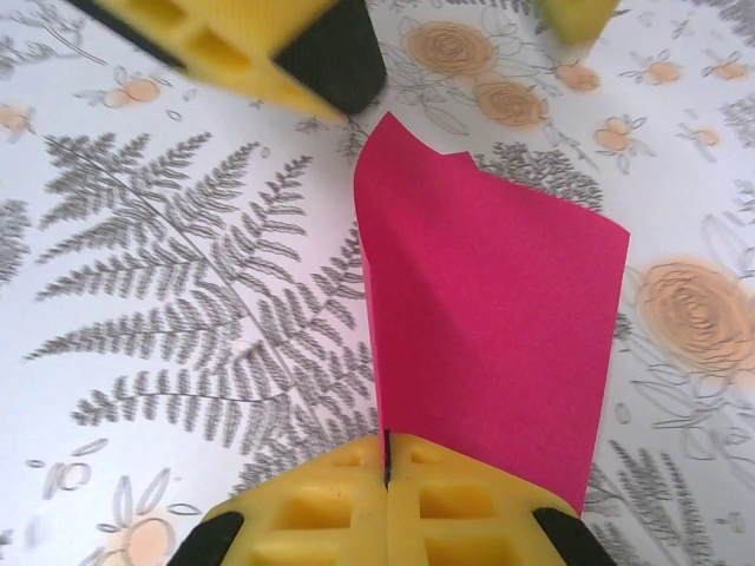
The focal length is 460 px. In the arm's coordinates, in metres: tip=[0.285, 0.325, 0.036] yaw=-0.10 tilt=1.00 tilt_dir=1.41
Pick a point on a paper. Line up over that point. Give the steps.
Paper: at (493, 276)
Spot straight below the gripper: (377, 477)
Offset right in the image ≈ 0.036 m
Offset up in the image ≈ 0.057 m
Image right, in the arm's axes = (cos(yaw), sin(yaw)) = (cos(-0.10), sin(-0.10)) = (0.995, -0.100)
Image up, in the arm's axes = (-sin(yaw), cos(yaw)) = (0.100, 0.995)
Move = offset right × image right + offset up × image up = 0.036 × (0.995, -0.100) + 0.057 × (0.100, 0.995) = (0.042, 0.053) m
Goal = tip + move = (0.285, 0.325) + (0.042, 0.053) = (0.327, 0.378) m
Length of the move = √(0.042² + 0.053²) = 0.068 m
Lined up already (within 0.02 m)? 0.068 ≥ 0.02, so no
